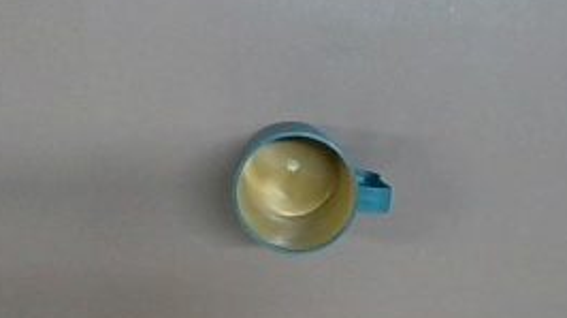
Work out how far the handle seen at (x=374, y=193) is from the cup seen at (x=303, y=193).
6.5 cm
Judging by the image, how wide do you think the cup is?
9.8 cm
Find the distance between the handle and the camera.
58.3 cm
